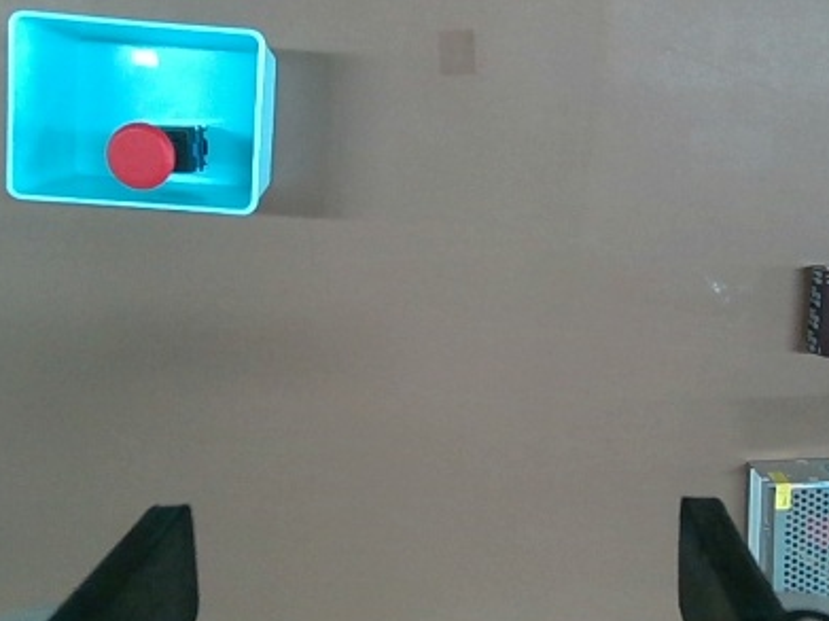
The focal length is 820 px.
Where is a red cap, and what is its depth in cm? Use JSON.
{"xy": [140, 157], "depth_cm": 47.2}
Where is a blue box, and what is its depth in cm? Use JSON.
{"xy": [85, 75], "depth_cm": 54.2}
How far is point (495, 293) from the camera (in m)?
0.578
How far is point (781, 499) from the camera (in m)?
0.569
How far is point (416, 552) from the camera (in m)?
0.597
